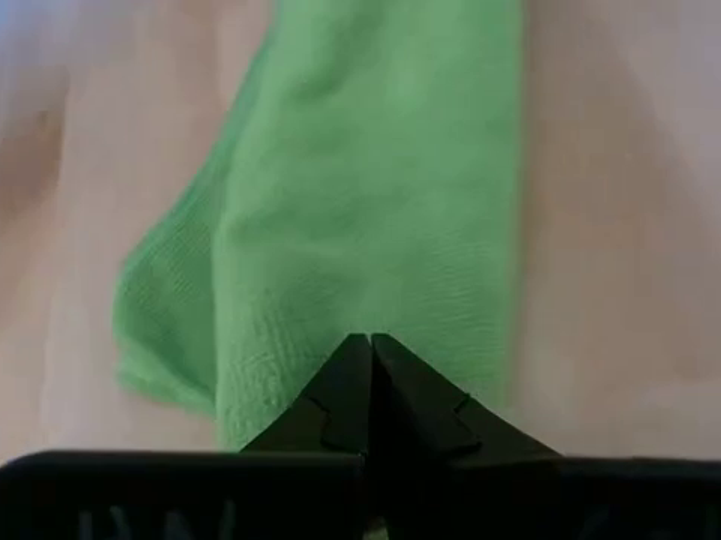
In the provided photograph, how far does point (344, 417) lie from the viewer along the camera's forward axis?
66 mm

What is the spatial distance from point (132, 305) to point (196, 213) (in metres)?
0.037

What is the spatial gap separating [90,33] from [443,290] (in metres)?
0.260

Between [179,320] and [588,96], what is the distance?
0.146 m

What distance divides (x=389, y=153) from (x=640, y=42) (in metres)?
0.092

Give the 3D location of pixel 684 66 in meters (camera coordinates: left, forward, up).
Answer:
(-0.096, 0.152, 0.061)

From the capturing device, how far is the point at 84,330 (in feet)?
0.614

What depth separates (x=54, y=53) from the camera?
0.874 feet

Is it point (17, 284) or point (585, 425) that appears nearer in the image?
point (585, 425)

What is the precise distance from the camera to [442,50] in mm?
144

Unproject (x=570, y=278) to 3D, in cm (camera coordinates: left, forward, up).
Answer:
(-5.8, 14.0, -0.2)

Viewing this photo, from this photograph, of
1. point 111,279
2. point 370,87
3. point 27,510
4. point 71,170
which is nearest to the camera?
point 27,510

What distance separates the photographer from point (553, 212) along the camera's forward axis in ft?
0.486

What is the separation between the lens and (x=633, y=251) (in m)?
0.138

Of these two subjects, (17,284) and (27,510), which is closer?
(27,510)

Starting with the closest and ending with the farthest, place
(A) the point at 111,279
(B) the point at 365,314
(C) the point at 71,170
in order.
(B) the point at 365,314 → (A) the point at 111,279 → (C) the point at 71,170

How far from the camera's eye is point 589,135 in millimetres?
153

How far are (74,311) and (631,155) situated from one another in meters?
0.209

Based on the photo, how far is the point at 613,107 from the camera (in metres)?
0.154

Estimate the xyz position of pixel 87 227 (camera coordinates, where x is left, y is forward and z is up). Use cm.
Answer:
(12.2, 20.7, 1.9)

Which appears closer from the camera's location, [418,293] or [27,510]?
[27,510]

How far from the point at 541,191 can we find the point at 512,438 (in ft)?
0.350

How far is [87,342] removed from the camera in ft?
0.605
